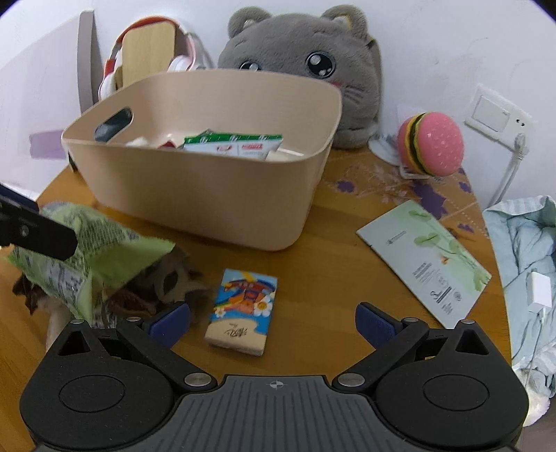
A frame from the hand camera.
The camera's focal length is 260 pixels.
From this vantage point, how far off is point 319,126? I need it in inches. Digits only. 11.8
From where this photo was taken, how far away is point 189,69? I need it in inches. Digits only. 13.7
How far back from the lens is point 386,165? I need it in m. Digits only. 0.377
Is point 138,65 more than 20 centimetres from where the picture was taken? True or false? true
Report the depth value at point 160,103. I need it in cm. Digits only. 34.0
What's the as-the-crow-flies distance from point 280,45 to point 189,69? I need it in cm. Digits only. 16.2
